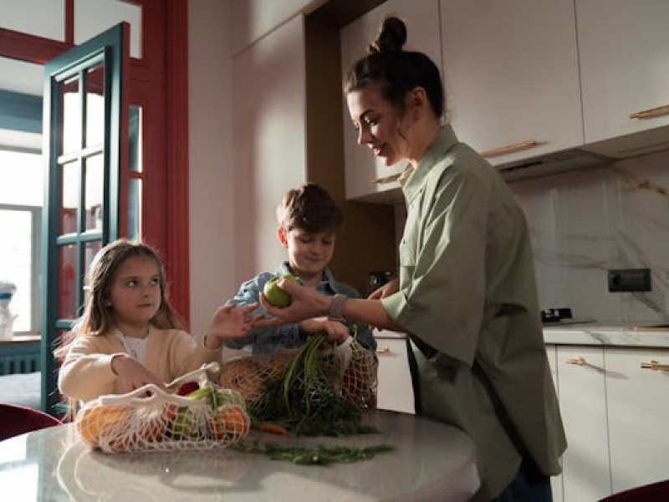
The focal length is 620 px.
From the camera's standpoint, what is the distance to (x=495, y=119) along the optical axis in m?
2.44

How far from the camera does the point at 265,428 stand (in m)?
0.89

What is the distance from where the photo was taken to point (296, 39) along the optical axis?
311 centimetres

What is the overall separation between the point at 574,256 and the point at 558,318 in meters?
0.34

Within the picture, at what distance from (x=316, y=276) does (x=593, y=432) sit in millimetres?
1081

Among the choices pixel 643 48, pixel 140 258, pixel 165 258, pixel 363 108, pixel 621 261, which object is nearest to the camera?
pixel 363 108

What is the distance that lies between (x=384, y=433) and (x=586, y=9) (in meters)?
1.87

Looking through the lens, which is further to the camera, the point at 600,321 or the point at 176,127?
the point at 176,127

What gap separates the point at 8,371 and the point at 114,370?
564 cm

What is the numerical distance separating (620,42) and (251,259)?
2.04 meters

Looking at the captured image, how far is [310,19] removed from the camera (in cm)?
313

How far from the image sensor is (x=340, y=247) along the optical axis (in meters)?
3.12

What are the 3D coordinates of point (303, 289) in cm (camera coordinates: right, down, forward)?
(-5, 6, 98)

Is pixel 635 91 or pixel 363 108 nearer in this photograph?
pixel 363 108

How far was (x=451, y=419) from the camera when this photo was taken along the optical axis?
3.09 feet

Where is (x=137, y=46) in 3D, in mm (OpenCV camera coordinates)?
(-1065, -1105, 3375)

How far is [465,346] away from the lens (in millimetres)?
896

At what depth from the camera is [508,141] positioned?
2.39 metres

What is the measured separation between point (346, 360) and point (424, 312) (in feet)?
0.59

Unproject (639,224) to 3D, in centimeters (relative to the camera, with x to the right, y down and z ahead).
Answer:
(114, -10, 234)

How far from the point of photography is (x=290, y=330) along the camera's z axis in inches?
44.1

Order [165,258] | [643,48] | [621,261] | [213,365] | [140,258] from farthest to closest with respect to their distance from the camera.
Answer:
[165,258], [621,261], [643,48], [140,258], [213,365]
